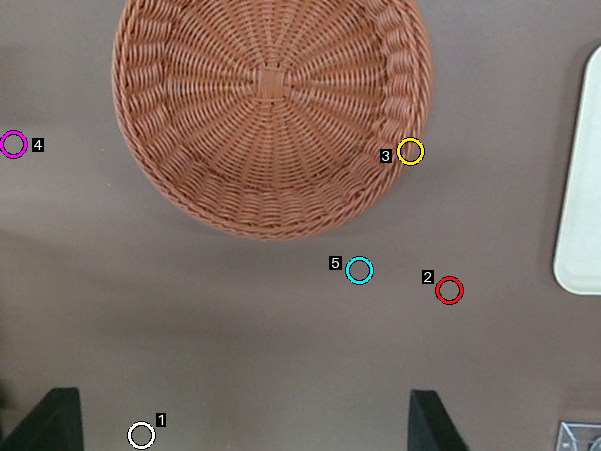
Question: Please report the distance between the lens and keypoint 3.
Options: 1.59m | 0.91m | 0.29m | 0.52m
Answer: 0.52m

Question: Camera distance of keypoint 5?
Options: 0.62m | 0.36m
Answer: 0.62m

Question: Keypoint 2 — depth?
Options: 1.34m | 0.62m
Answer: 0.62m

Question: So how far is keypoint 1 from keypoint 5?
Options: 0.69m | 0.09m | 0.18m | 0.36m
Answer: 0.36m

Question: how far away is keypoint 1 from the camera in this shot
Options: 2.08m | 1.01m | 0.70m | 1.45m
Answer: 0.70m

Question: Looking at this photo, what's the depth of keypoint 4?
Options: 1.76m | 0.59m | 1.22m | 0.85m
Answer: 0.59m

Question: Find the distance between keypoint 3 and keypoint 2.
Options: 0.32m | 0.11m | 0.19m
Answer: 0.19m

